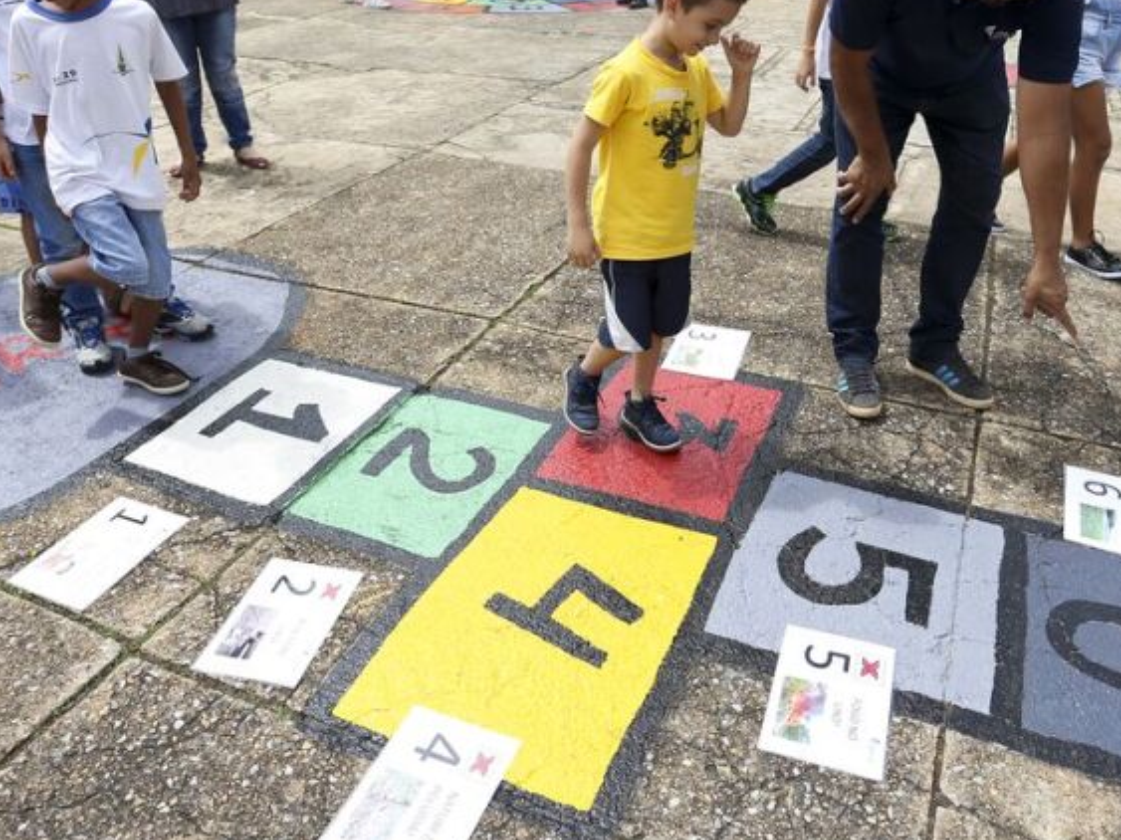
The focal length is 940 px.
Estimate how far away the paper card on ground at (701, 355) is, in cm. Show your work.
Edge pixels: (671, 345), (744, 357)
Real span ≈ 28.5 cm
Apparent span = sqrt((744 - 671)^2 + (357 - 345)^2) = 74 px
Depth = focal length * real span / apparent span = 940 * 28.5 / 74 = 362.0 cm
